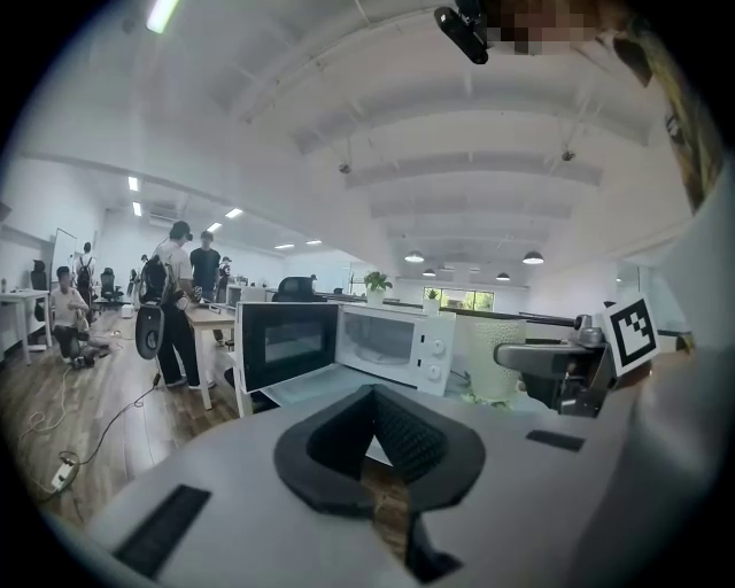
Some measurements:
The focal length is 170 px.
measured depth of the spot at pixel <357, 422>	0.082 metres
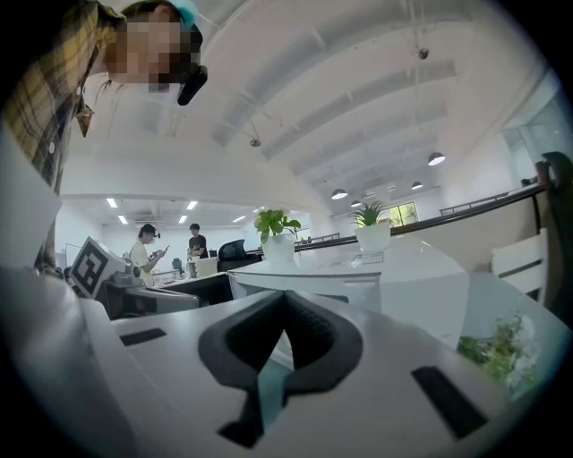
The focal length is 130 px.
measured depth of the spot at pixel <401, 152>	3.069 metres
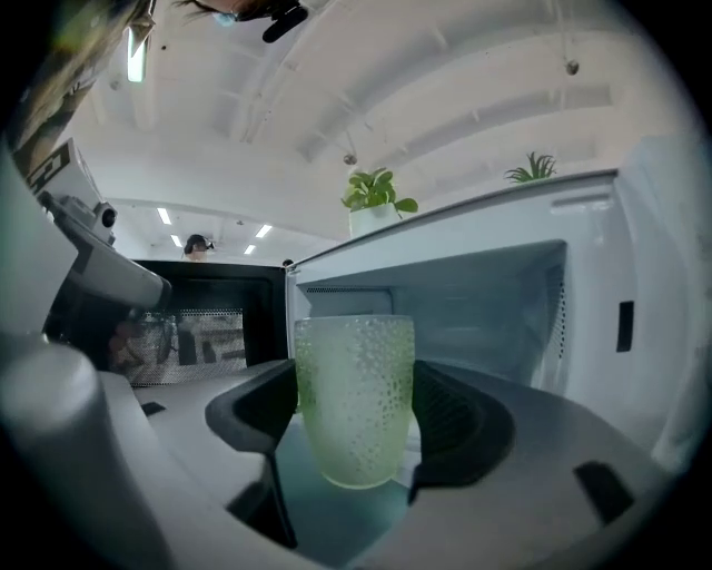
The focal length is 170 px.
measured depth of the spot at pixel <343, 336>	0.071 metres
